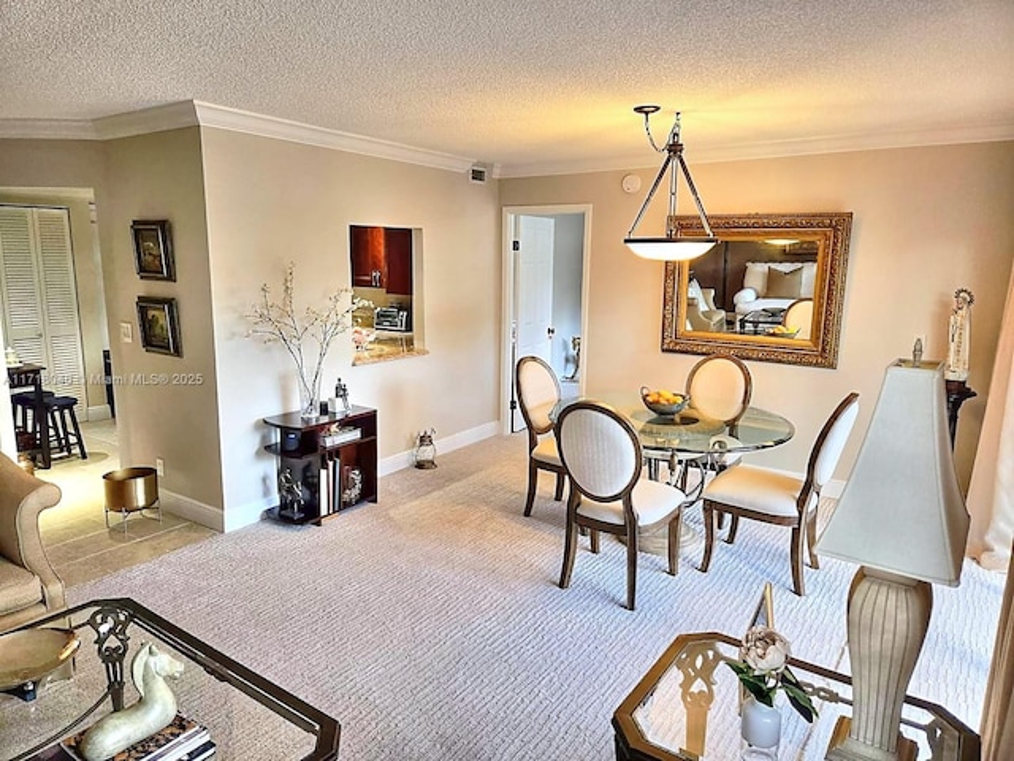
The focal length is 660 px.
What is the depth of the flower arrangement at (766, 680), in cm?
163.5
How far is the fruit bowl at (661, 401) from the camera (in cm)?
383.8
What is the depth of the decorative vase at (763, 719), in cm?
166.4
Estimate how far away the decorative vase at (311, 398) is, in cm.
432.0
